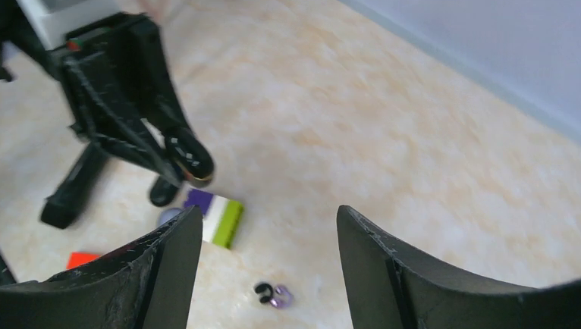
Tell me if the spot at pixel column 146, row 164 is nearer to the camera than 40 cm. Yes.
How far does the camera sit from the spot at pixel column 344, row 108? 52.9 cm.
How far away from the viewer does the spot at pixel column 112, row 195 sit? 49.9 cm.
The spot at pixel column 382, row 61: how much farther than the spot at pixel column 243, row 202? 7.7 cm.
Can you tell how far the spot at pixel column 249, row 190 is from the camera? 48.7 cm.
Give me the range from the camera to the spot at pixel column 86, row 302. 5.5 cm.
